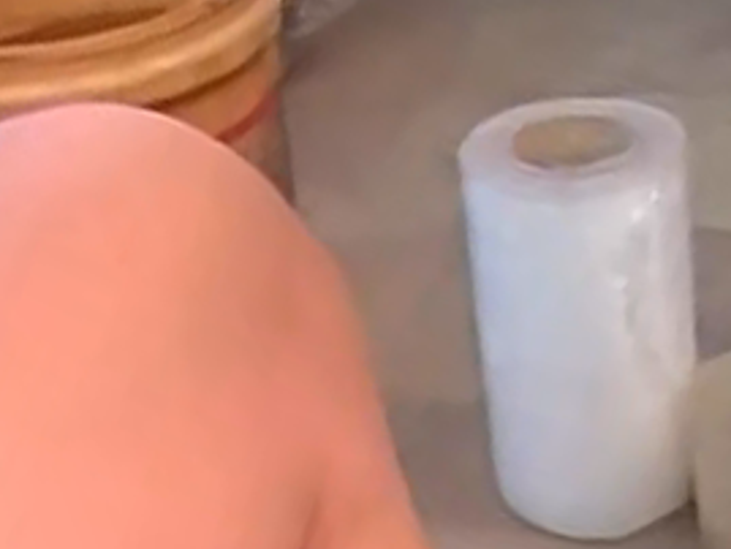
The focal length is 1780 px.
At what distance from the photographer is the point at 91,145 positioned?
47.0 cm

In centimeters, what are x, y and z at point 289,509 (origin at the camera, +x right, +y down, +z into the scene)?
(-1.9, 5.9, 45.5)

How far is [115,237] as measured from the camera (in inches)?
17.82

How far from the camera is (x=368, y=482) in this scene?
478mm

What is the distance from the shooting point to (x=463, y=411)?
1259mm

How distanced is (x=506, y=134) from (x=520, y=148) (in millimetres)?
16

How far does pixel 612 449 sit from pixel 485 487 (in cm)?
11.8

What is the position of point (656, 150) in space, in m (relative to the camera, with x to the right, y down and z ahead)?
(0.167, -0.071, 1.019)

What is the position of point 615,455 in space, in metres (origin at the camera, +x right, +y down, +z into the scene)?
(0.158, 0.114, 1.119)

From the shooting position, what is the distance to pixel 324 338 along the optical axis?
47.2cm

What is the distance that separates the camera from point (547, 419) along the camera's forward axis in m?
1.14

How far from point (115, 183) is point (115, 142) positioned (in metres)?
0.01

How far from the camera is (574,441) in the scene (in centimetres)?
113.2

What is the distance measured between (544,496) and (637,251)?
8.78 inches

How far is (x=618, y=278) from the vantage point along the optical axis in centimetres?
101.3

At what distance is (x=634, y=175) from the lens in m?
1.02

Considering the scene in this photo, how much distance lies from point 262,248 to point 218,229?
12 millimetres
